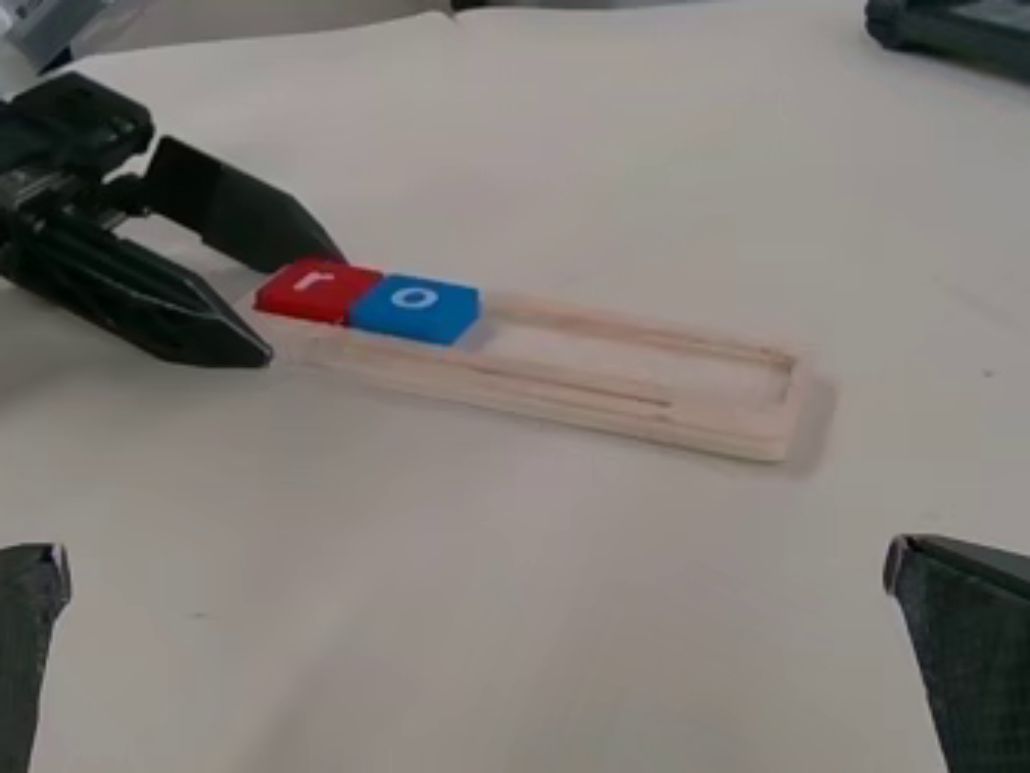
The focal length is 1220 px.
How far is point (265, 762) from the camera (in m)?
0.228
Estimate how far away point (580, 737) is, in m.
0.226
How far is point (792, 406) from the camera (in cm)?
33.2
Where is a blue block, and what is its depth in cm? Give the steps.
Location: (403, 308)
Edge pixels: (363, 298), (475, 320)
Span in the image = √((475 - 363)² + (320 - 298)²) = 114 px
Actual span ≈ 3.5 cm
Depth = focal length × actual span / span in the image = 1220 × 3.5 / 114 = 37.5 cm
